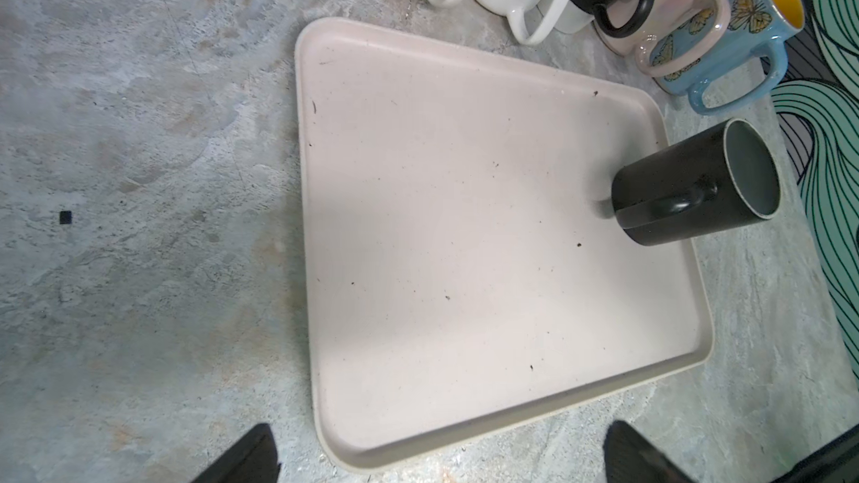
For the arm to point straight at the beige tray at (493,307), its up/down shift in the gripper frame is 72 millimeters down.
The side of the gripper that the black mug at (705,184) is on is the right.
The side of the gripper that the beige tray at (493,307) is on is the right.
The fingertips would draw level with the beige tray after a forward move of 148 millimeters.
